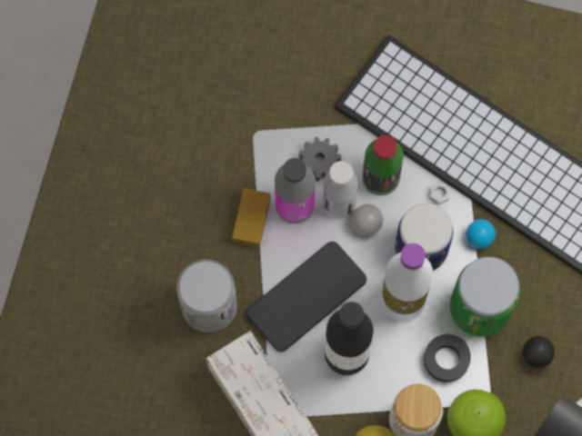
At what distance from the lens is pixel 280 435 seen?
2.345 metres

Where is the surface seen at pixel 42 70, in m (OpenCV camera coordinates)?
(-0.473, -0.281, 3.490)

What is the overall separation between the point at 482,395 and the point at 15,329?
24.65 inches

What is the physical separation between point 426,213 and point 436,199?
101 millimetres

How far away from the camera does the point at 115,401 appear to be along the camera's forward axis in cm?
242.5

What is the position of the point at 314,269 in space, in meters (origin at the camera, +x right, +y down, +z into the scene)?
(0.031, 0.069, 2.464)

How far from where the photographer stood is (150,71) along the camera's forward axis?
255.5 centimetres

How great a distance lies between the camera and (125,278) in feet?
8.110

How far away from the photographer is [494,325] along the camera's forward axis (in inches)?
93.79

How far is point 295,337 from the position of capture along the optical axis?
2.437 meters

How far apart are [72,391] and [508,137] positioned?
0.683 meters

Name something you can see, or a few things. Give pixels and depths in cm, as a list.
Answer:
- bottle (295, 192): 236.9 cm
- ball (367, 219): 244.7 cm

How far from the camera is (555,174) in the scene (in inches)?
98.12

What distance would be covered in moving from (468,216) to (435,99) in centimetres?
17.0

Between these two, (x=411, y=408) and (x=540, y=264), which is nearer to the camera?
(x=411, y=408)

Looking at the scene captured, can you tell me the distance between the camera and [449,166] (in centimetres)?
249.9

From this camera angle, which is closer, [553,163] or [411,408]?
[411,408]
